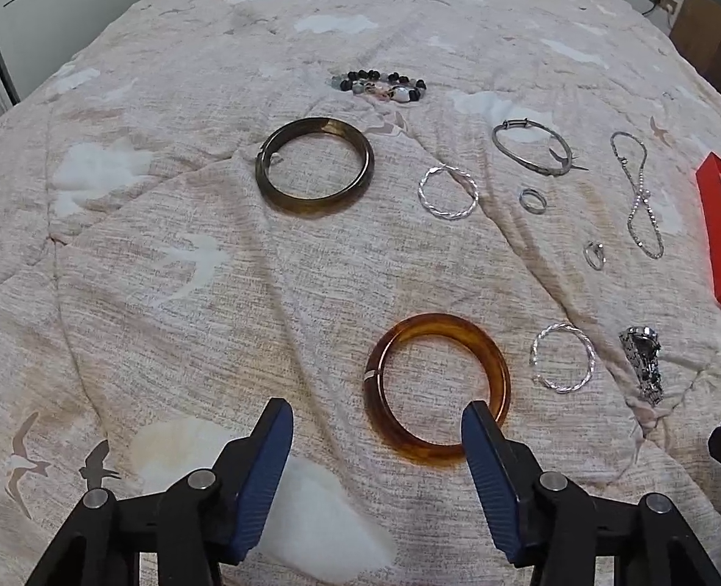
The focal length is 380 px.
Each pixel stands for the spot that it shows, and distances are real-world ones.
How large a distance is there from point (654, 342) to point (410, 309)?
160 millimetres

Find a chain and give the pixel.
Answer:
(638, 195)

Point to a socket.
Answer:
(662, 1)

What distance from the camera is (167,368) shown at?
17.2cm

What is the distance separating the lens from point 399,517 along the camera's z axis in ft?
0.471

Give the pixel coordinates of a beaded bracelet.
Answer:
(370, 85)

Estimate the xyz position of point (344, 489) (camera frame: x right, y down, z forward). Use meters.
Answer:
(-0.008, 0.086, 0.150)

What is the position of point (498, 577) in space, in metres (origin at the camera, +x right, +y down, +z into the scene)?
(0.063, 0.131, 0.129)

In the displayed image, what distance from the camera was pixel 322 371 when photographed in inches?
6.99

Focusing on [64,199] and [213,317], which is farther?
[64,199]

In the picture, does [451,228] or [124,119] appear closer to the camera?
[451,228]

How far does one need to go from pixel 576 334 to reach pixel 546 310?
23 mm

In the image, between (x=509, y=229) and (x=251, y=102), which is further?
(x=251, y=102)

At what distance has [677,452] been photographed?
0.149 meters

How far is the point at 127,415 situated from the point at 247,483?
0.125 metres

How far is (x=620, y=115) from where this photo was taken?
0.323 metres

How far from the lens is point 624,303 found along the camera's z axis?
7.72 inches

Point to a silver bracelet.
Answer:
[533, 147]

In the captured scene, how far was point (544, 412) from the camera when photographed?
0.559ft

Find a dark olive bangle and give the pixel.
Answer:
(315, 166)

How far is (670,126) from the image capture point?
0.353 metres

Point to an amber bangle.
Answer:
[437, 388]
